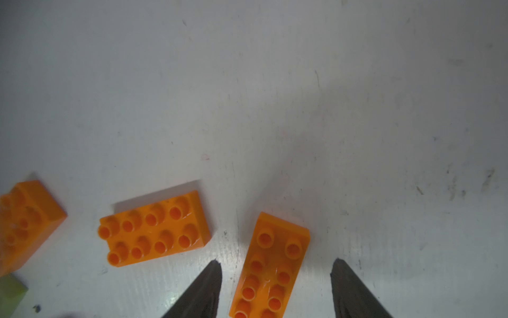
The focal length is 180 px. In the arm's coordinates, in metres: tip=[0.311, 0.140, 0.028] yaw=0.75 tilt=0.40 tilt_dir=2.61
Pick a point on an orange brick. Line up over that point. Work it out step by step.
Orange brick: at (271, 266)
Where the gripper would land: (267, 263)
Gap right in the picture ~ 0.002 m
Gap up in the picture ~ -0.002 m
Picture right, in the arm's axes = (cos(yaw), sin(yaw)) = (cos(0.75), sin(0.75)) = (0.732, 0.682)
Picture up, in the arm's axes = (-sin(yaw), cos(yaw)) = (-0.682, 0.732)
Move = gap right * picture right + gap up * picture up = 0.002 * (0.732, 0.682) + (-0.002) * (-0.682, 0.732) = (0.003, 0.000) m
Goal = tip + move = (0.311, 0.140) + (0.003, 0.000) = (0.314, 0.140) m
Distance to move = sqrt(0.003**2 + 0.000**2) = 0.003 m
Lined up to begin with (within 0.02 m)? 0.003 < 0.02, so yes
